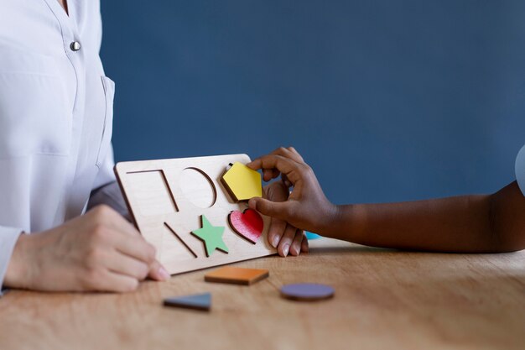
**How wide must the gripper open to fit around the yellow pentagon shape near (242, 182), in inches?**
1.9 in

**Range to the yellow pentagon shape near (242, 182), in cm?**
90.9 cm

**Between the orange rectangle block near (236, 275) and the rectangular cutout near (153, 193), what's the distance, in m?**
0.141 m

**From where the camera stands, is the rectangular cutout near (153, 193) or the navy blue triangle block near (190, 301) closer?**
the navy blue triangle block

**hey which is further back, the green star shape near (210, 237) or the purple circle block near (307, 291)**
the green star shape

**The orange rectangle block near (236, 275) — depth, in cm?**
73.2 cm

